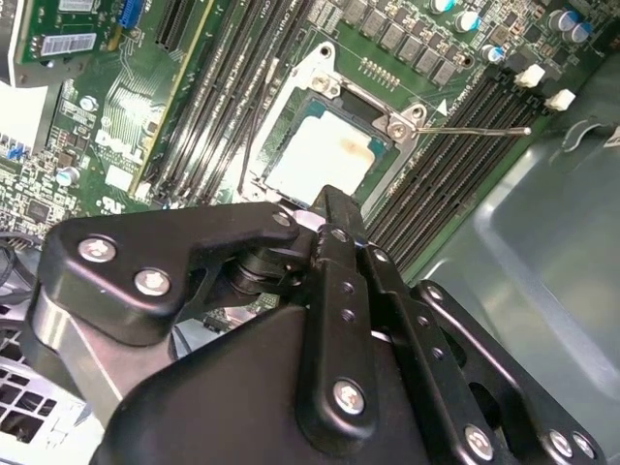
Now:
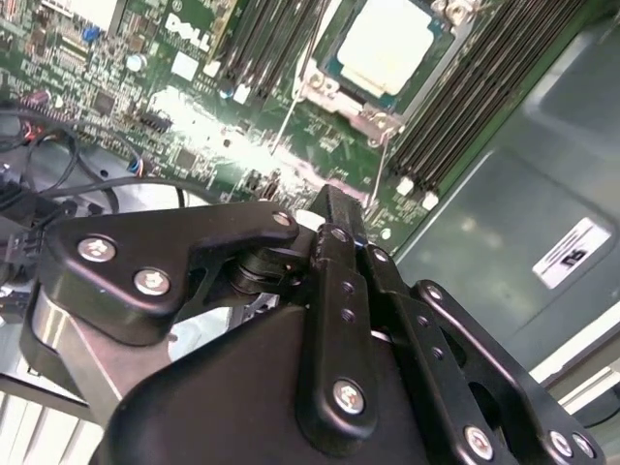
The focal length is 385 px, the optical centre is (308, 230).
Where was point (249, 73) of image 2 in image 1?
[185, 187]
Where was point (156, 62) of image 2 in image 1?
[89, 174]
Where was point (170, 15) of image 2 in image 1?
[100, 130]
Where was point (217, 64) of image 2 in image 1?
[147, 185]
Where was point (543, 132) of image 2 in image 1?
[490, 257]
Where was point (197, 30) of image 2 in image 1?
[128, 145]
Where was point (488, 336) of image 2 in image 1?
on the gripper
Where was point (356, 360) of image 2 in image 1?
on the gripper
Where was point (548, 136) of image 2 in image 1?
[493, 265]
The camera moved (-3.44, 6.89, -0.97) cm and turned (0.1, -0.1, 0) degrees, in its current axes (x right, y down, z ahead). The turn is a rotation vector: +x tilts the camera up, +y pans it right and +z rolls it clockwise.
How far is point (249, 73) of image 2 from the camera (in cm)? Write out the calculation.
Match in image 1: (185, 187)
Lens distortion: small
Without the rotation = (185, 187) rotated by (-0.1, 0.1, 0) degrees = (186, 188)
Disparity in y = 188 - 73 = 115 px
Pixels from centre = 188 - 230 = -42 px
Depth = (focal length * move down - pixels from centre * move ahead) / disparity = (385 * 6.89 - (-42) * (-0.97)) / 115 = (2652.65 - 40.74) / 115 = 2611.91 / 115 = 22.7 cm
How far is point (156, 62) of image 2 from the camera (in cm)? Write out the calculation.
Match in image 1: (89, 174)
Lens distortion: small
Without the rotation = (89, 174) rotated by (-0.1, 0.1, 0) degrees = (90, 175)
Disparity in y = 175 - 62 = 113 px
Pixels from centre = 175 - 230 = -55 px
Depth = (focal length * move down - pixels from centre * move ahead) / disparity = (385 * 6.89 - (-55) * (-0.97)) / 113 = (2652.65 - 53.35) / 113 = 2599.3 / 113 = 23.0 cm
